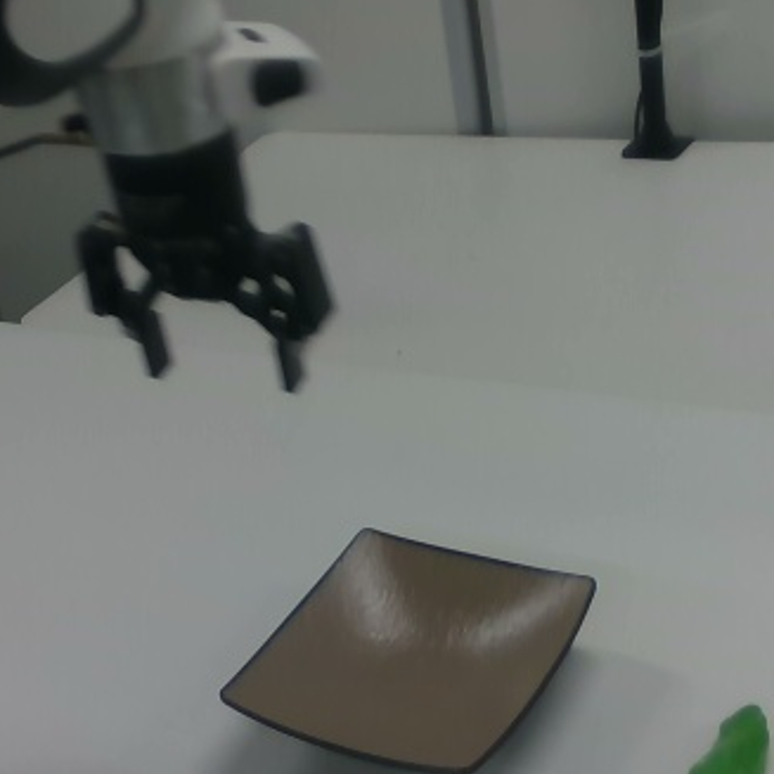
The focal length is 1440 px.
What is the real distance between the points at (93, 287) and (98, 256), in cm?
2.4
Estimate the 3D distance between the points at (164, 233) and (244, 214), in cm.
4.8
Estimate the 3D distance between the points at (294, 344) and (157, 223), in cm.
11.1
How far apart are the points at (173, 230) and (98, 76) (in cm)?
9.4
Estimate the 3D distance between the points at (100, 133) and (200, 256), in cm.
9.7
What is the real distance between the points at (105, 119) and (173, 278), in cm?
11.9
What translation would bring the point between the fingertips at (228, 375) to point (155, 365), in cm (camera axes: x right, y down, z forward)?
-4.5, -0.6, 0.4
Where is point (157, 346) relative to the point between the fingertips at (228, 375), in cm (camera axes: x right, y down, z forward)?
-4.4, -1.8, 0.4
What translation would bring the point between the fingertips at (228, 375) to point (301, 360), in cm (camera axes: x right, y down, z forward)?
4.6, -0.7, -3.7
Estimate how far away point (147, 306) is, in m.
0.844
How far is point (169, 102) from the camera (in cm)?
72.9
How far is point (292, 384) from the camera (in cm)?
85.1
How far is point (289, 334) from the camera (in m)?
0.824
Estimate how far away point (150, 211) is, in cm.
77.3
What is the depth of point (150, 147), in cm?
74.2
